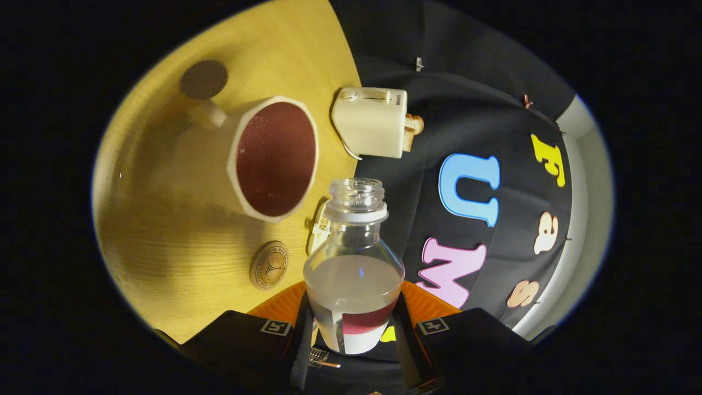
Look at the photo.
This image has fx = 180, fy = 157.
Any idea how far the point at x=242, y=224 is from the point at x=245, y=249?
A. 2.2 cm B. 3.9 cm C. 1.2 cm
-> B
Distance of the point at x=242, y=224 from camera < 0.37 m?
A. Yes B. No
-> A
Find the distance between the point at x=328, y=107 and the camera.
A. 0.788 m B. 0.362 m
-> B
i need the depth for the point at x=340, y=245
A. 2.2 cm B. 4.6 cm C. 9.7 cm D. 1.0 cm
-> C
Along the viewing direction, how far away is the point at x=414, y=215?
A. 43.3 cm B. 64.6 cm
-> B
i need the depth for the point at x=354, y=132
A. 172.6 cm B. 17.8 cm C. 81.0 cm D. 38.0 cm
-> D
